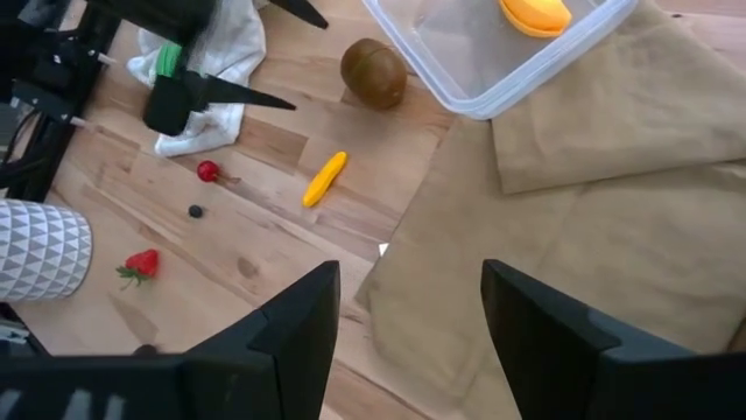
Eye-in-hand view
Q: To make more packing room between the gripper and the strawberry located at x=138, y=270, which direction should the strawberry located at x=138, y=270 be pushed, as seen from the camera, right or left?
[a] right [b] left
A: b
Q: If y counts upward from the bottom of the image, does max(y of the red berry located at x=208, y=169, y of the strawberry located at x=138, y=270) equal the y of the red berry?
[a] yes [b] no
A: a
